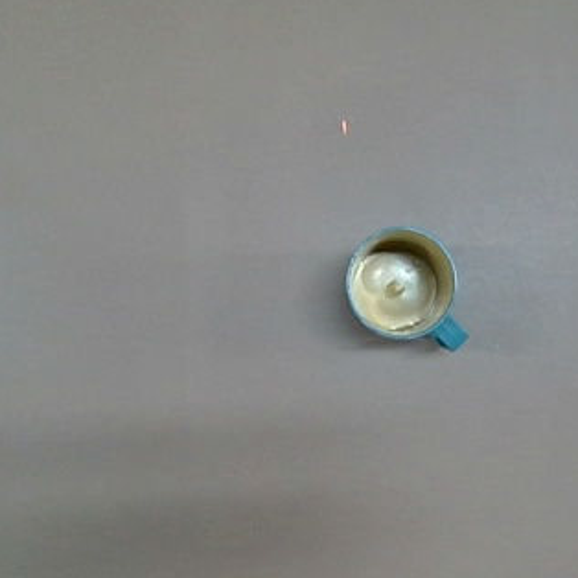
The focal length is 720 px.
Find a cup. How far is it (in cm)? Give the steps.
Location: (400, 275)
Edges: (350, 301), (455, 283)
Size in pixels = √((455 − 350)² + (301 − 283)²) = 107 px
Actual size ≈ 8.7 cm
Depth = focal length × actual size / size in pixels = 720 × 8.7 / 107 = 58.5 cm
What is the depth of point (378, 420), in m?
0.626
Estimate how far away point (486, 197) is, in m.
0.620
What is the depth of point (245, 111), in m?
0.616
